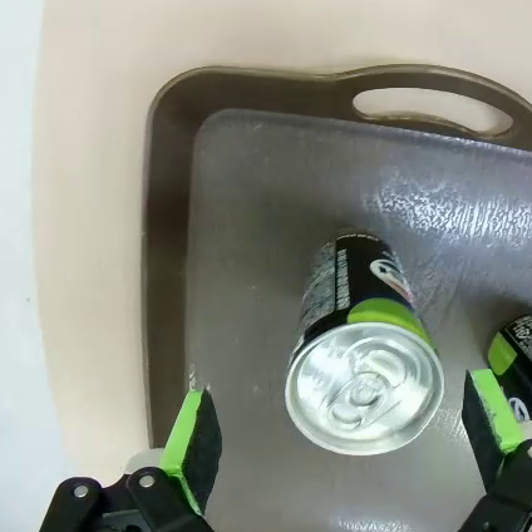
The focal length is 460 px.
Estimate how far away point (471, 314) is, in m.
0.26
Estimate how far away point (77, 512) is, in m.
0.08
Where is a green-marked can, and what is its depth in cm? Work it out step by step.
Pixel: (363, 380)
Opposite edges: (300, 332), (439, 363)
Apparent size = √((439 − 300)² + (363 − 332)²) = 142 px
Physical size ≈ 4.6 cm
Depth = focal length × physical size / apparent size = 460 × 4.6 / 142 = 14.9 cm
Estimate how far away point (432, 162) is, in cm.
23.6
